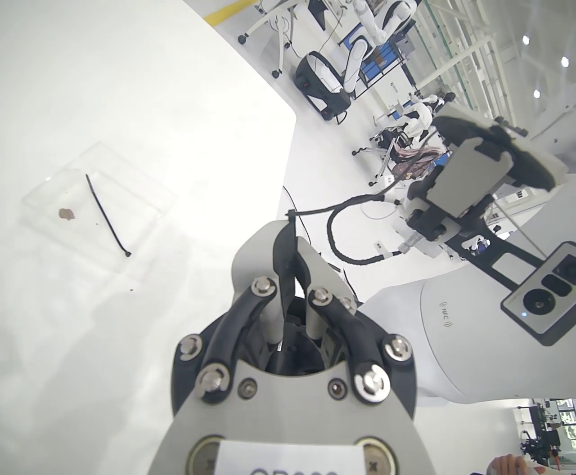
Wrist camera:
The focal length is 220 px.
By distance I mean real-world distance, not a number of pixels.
Q1. How far does the spot at pixel (217, 229) sit from the spot at pixel (75, 280)?
A1. 17 cm

Q2. How far does the spot at pixel (222, 33) sit from the spot at pixel (284, 275)?
A2. 257 cm

Q3. How far does the spot at pixel (337, 232) sit from the spot at pixel (317, 145)?
A3. 101 cm

